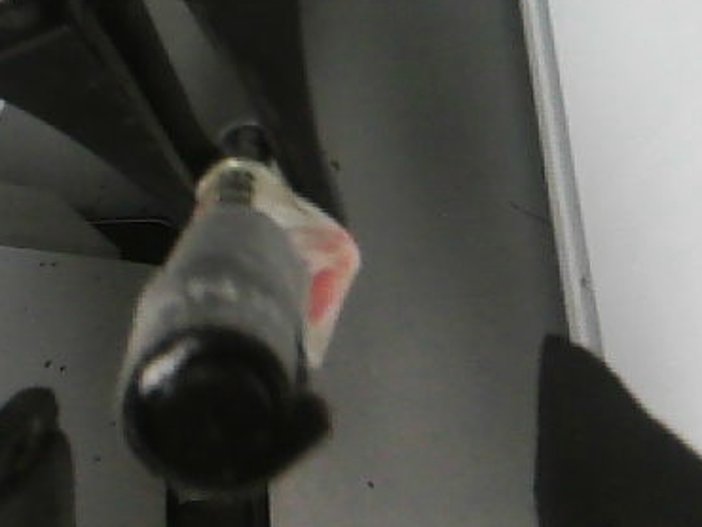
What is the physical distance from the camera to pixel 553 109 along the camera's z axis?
0.49m

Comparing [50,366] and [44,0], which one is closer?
[44,0]

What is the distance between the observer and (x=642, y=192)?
44.5 cm

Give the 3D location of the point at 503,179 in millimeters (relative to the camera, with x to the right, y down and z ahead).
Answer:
(190, -106, 1174)

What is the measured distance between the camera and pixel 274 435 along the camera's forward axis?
0.10m

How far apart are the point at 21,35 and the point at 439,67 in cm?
108.1

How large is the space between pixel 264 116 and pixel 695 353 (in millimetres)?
298

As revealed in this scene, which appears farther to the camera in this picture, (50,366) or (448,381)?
(448,381)

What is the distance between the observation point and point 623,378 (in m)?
0.45

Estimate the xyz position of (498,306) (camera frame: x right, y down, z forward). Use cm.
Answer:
(17.6, 5.0, 114.8)

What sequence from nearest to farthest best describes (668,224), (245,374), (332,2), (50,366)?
(245,374) → (668,224) → (50,366) → (332,2)

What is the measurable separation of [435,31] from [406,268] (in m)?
0.32

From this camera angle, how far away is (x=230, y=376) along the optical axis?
0.10 m

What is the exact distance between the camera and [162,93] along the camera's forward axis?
0.576 feet

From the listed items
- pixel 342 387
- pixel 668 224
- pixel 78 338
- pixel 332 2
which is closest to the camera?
pixel 668 224

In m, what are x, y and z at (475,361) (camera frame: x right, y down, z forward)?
(0.147, 0.115, 1.137)

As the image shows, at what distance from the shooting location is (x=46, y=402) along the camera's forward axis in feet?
0.35

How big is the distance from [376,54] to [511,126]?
196 mm

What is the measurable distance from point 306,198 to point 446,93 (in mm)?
1030

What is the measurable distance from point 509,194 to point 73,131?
1.03m

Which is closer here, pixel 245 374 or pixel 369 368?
pixel 245 374

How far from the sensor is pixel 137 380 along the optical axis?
0.320 ft

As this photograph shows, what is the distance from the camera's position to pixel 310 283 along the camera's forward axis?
15.7 cm
